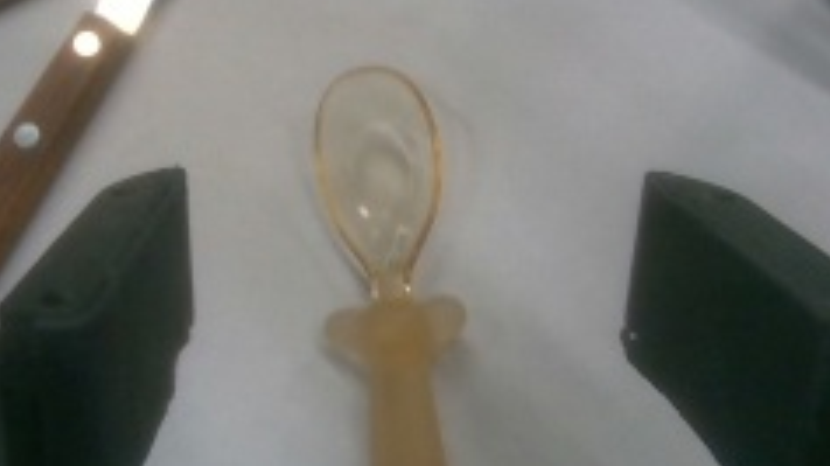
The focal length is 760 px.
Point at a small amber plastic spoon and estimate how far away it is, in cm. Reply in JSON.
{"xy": [376, 141], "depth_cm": 17.7}
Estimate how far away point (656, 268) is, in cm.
9.0
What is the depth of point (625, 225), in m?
0.161
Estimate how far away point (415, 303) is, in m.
0.149
